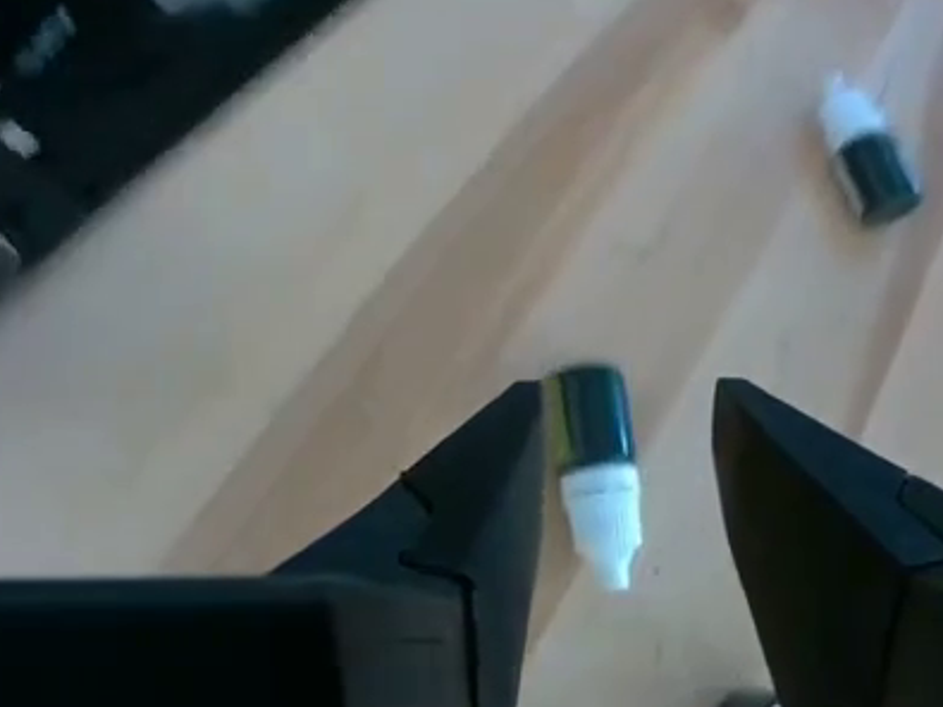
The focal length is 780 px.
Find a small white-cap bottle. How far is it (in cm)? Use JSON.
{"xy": [588, 421], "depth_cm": 17.0}
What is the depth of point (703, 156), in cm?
23.2
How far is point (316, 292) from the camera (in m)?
0.187
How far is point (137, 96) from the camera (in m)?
0.199
